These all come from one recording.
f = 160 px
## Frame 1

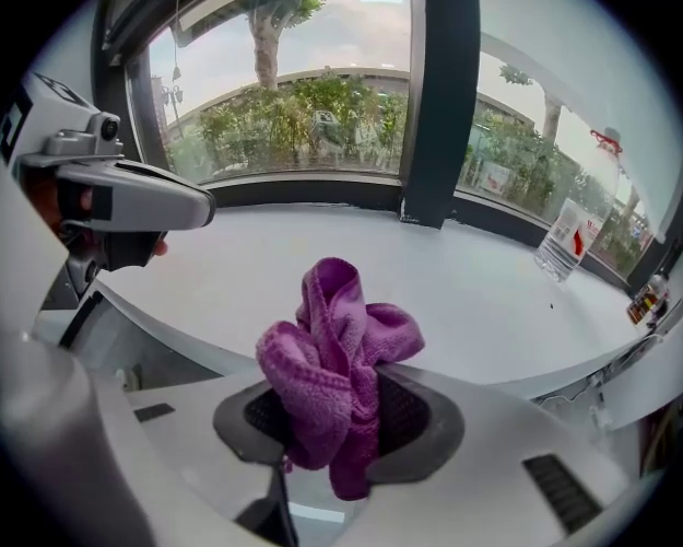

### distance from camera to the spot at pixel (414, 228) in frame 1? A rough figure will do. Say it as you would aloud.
two hundred sixty-one millimetres

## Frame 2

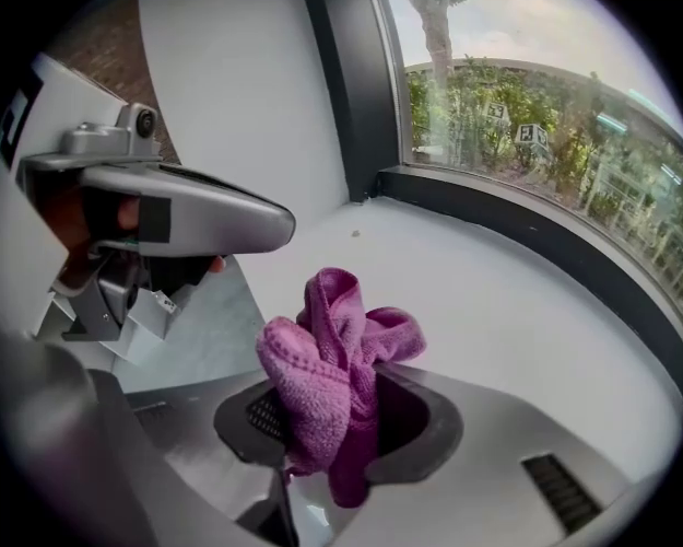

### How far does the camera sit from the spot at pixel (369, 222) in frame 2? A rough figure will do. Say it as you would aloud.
two hundred fifty-six millimetres

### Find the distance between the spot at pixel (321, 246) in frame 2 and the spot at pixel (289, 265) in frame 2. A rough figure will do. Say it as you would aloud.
fifty-four millimetres

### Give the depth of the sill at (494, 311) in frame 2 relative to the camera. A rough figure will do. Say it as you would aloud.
one hundred sixteen millimetres

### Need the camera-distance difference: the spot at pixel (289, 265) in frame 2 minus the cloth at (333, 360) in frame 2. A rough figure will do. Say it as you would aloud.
one hundred forty-eight millimetres

